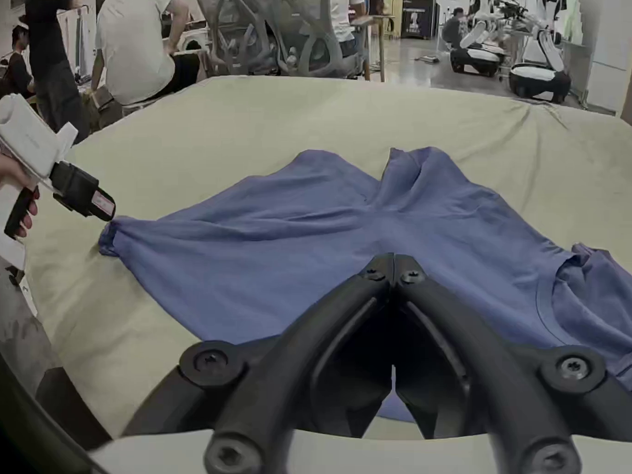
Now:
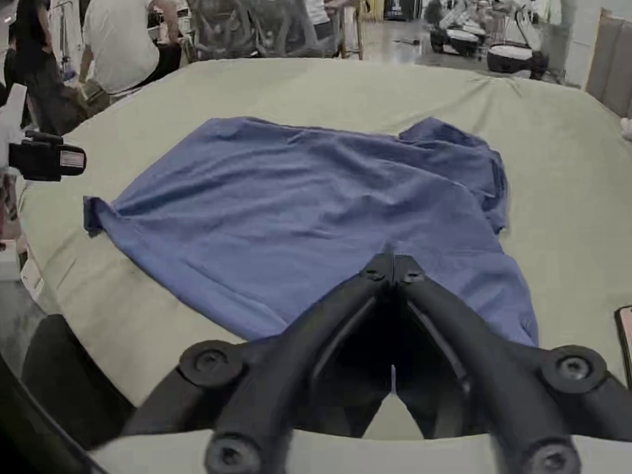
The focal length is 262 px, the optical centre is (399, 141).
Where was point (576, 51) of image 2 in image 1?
[597, 72]
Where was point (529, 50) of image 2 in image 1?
[551, 71]
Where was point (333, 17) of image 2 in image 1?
[358, 35]
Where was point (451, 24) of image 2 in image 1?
[472, 43]
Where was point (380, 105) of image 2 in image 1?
[427, 139]
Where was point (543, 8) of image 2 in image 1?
[564, 27]
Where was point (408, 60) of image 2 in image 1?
[425, 78]
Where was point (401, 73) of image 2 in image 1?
[439, 100]
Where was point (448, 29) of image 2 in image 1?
[468, 49]
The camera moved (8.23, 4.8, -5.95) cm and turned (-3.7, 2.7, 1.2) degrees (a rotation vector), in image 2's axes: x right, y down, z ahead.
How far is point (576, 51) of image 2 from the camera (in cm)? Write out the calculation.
In image 1: (597, 72)
Lens distortion: too large to triangulate
Depth by eye ≈ 246.8 cm
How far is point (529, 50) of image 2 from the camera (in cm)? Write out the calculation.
In image 1: (551, 71)
Lens distortion: too large to triangulate
Depth by eye ≈ 264.4 cm
